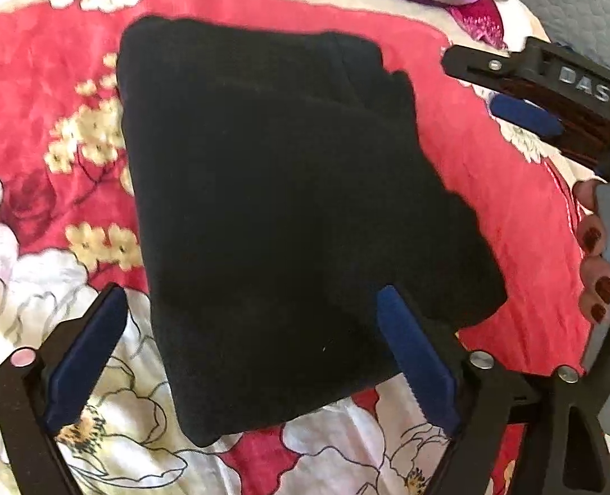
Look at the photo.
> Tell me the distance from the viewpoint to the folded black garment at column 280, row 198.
149 millimeters
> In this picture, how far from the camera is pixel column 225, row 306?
131 millimeters
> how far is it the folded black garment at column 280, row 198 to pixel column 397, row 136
87 millimeters
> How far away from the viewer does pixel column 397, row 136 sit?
189 millimeters
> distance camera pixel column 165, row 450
132 millimeters
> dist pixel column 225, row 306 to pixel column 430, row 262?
94 millimeters
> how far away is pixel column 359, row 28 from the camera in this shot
380 millimeters
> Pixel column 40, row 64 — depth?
196 millimeters
